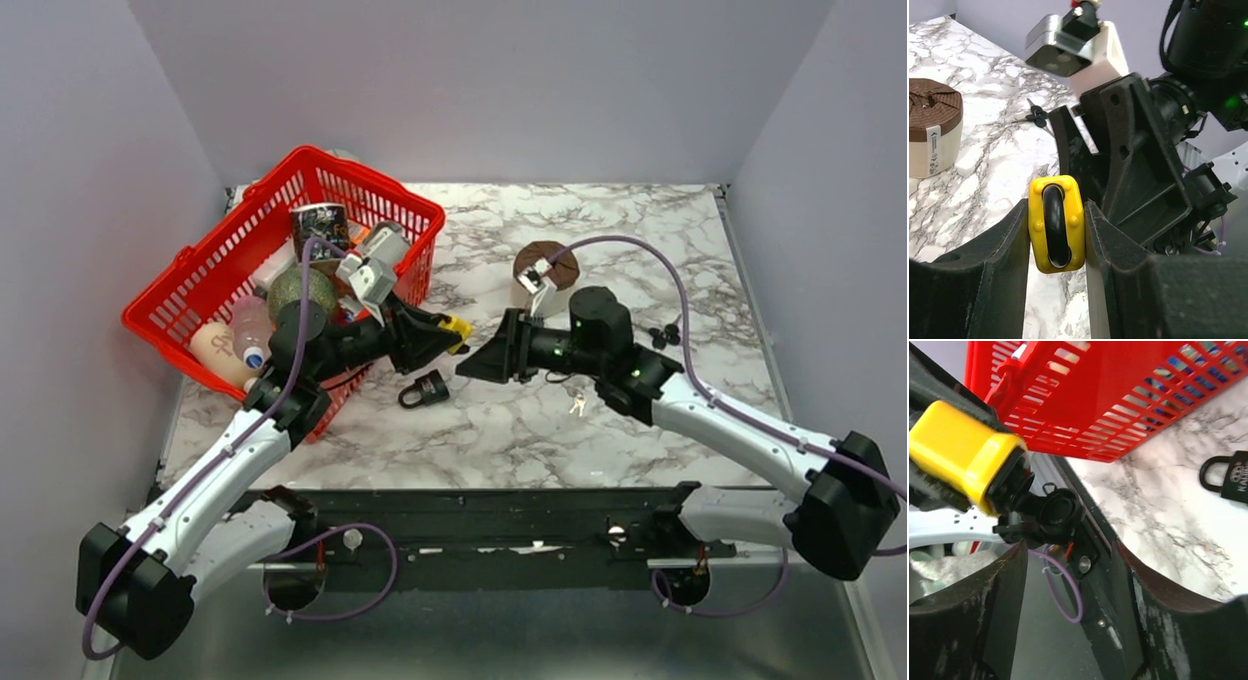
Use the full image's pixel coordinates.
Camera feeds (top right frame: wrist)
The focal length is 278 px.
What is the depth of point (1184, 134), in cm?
23.0
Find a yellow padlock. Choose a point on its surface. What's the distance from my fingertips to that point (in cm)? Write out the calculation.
Where the fingertips would meet: at (1058, 207), depth ≈ 14.9 cm
Yellow padlock: at (1057, 224), depth ≈ 11.5 cm
Forward = object depth - fingertip depth = 11.5 - 14.9 = -3.4 cm
Right of the fingertips ≈ 0.1 cm
Down from the fingertips ≈ 0.3 cm
Total distance = √(forward² + right² + down²) = √((-3.4)² + 0.1² + 0.3²) = 3.4 cm
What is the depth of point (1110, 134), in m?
0.180
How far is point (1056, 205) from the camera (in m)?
0.117
